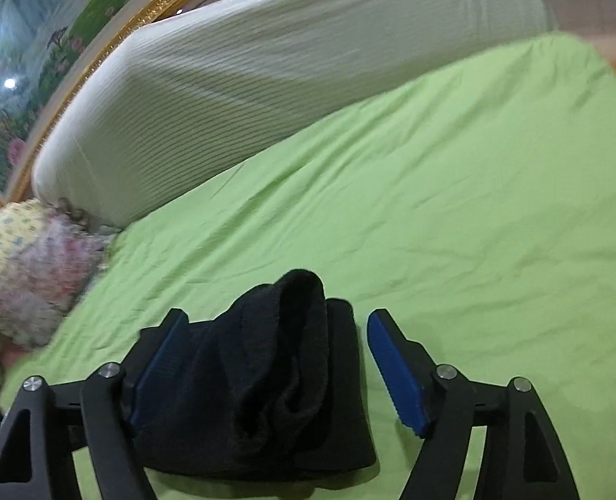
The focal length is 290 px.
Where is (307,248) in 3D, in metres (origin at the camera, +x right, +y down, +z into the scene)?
(0.000, -0.002, 0.303)

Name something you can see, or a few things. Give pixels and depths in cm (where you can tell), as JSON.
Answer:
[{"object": "floral pillow", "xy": [20, 274]}, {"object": "long white striped bolster", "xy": [281, 80], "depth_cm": 38.3}, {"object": "gold-framed painting", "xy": [44, 33]}]

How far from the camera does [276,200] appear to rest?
14.91 inches

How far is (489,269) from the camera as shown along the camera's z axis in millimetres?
191

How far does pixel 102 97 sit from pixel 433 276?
0.59 meters

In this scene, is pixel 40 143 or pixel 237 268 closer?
pixel 237 268

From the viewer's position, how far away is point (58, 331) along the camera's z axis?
0.50 meters

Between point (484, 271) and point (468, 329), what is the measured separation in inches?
1.90

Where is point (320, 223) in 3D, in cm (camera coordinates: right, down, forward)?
(1.4, -2.9, 31.6)

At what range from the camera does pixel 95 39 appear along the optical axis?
1.506 ft

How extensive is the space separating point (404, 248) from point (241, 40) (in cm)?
37.4

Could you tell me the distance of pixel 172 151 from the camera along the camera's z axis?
0.47 m

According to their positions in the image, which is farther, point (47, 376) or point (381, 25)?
point (47, 376)

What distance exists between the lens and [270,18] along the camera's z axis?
32.1 cm

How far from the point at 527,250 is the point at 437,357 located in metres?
0.11

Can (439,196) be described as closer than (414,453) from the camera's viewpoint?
No

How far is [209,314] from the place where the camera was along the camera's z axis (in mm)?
324

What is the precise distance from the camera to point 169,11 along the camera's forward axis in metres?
0.45
